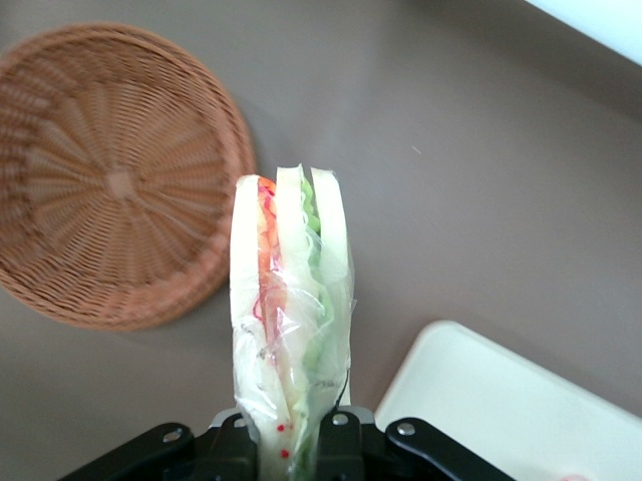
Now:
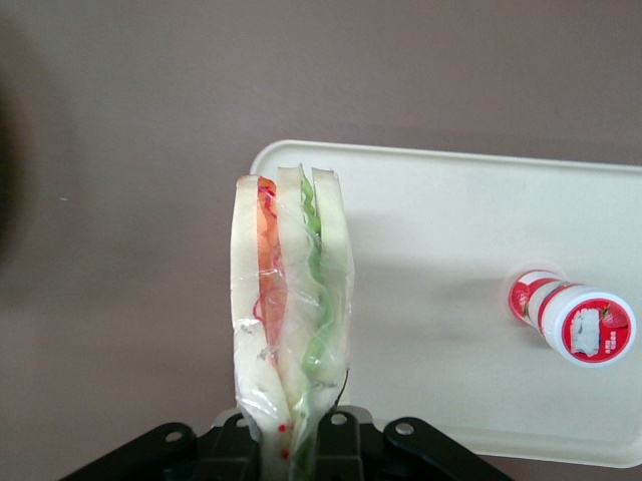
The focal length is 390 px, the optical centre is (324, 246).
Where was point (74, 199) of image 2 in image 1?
hidden
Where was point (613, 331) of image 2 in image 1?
out of view
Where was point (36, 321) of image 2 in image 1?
[199, 366]
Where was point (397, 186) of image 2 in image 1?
[512, 382]
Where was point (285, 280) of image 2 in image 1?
moved
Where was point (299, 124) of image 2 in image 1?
[465, 311]
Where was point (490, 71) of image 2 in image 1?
[605, 332]
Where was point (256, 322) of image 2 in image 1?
moved
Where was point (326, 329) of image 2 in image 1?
moved
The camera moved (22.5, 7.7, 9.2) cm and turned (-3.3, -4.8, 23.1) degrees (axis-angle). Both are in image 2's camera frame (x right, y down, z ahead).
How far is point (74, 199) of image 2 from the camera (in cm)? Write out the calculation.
Same point in image 1: hidden, so can't triangulate
Estimated depth ≈ 34.6 cm
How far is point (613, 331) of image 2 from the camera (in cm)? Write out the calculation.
Same point in image 1: out of view, so can't triangulate
Estimated depth ≈ 25.9 cm
